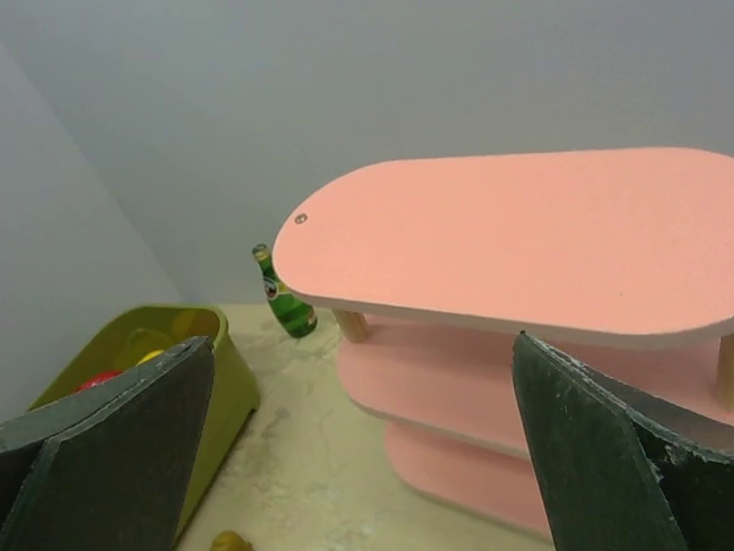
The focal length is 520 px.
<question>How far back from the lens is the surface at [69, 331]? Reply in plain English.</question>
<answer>Measured from the camera, the surface at [69, 331] is 90.2 centimetres away.</answer>
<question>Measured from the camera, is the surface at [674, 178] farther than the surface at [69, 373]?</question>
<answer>No.</answer>
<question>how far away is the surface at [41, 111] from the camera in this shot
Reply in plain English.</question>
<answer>Along the camera's viewing axis, the surface at [41, 111] is 86.4 centimetres out.</answer>
